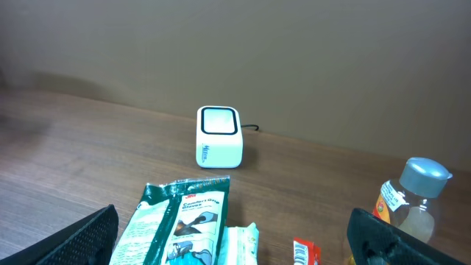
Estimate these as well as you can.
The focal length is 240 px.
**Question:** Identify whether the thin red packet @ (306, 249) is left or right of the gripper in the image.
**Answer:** Right.

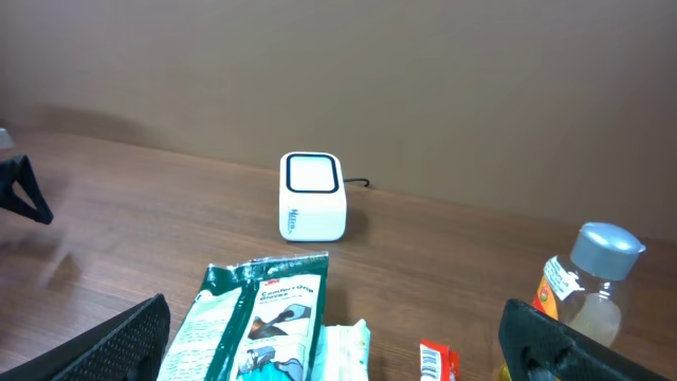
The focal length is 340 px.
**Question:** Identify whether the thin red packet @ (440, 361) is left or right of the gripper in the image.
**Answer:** Right.

